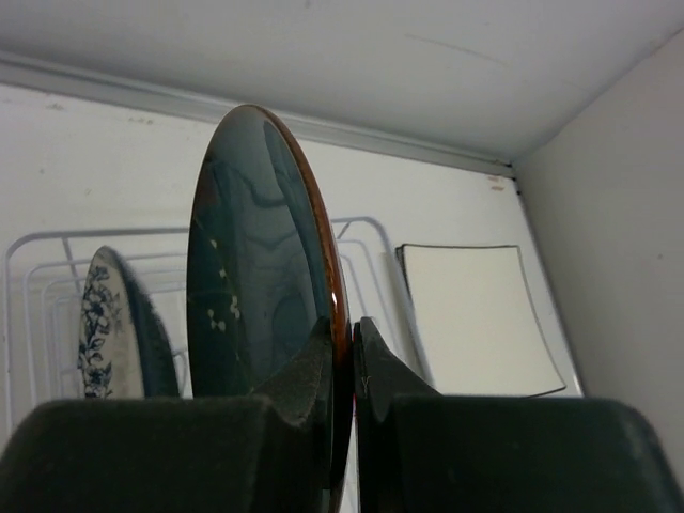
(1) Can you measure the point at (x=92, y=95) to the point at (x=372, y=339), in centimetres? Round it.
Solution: 49 cm
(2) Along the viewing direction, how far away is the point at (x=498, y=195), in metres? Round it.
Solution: 0.72 m
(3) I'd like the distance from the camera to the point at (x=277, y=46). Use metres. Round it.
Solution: 0.51 m
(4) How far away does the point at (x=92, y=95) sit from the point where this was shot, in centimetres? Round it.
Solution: 46 cm
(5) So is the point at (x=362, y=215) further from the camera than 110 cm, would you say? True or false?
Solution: false
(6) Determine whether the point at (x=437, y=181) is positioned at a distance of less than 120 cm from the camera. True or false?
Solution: true
